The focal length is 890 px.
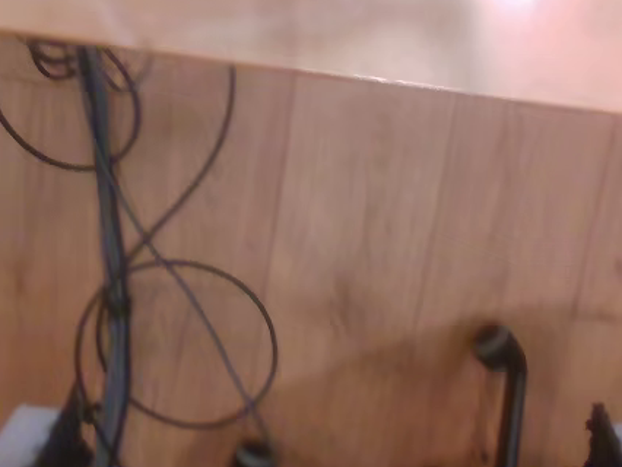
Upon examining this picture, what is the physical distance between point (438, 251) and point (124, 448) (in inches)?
20.06

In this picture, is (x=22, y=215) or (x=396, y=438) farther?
(x=396, y=438)

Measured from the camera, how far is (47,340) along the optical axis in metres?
1.19

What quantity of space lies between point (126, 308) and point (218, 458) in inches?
10.05

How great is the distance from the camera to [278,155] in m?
1.12

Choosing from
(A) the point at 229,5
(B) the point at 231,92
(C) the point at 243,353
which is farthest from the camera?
(C) the point at 243,353

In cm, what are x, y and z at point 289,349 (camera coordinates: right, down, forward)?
(-2.8, 15.6, 120.3)

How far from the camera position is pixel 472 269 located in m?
1.17

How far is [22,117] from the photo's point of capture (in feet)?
3.58

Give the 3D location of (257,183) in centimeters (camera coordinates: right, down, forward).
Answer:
(-6.8, -6.4, 113.0)

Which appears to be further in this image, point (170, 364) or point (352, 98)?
point (170, 364)

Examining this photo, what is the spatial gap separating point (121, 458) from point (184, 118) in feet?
1.61

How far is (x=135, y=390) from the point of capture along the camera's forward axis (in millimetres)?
1216

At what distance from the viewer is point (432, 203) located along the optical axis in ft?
3.75

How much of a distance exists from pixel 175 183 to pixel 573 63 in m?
0.86

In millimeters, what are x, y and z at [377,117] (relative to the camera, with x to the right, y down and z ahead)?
(83, -145, 1106)

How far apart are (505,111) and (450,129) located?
0.07 meters

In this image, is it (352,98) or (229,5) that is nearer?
(229,5)

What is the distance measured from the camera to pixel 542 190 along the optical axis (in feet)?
3.75

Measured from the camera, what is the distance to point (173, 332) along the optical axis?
119.1 centimetres

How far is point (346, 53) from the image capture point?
0.993ft

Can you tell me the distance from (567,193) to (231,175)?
43.4 cm

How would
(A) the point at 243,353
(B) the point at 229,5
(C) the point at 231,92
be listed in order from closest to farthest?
1. (B) the point at 229,5
2. (C) the point at 231,92
3. (A) the point at 243,353
